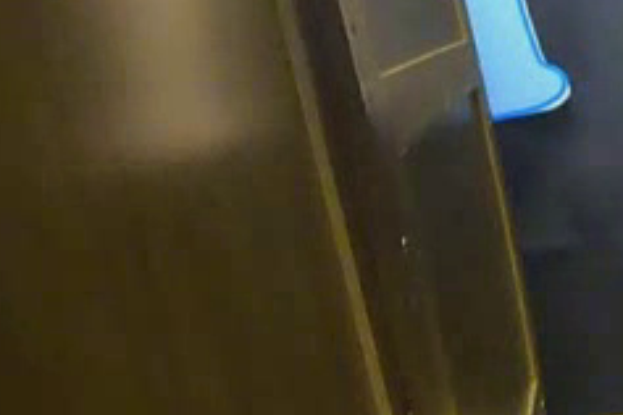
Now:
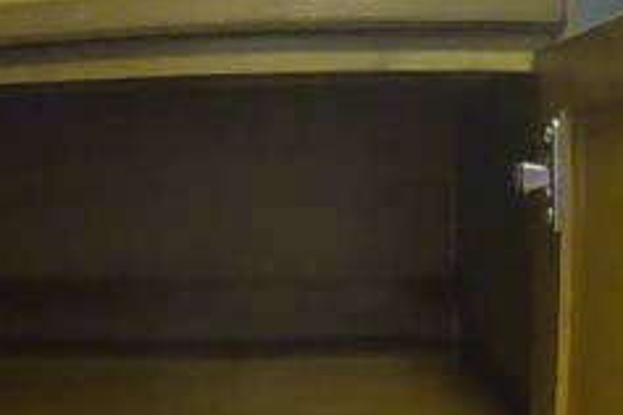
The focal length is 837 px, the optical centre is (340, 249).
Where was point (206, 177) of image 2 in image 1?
hidden
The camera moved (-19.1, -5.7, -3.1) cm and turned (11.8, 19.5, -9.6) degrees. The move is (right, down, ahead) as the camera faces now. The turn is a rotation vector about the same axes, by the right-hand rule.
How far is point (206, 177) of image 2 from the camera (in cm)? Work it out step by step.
In image 1: hidden, so can't triangulate
Depth ~ 82.0 cm
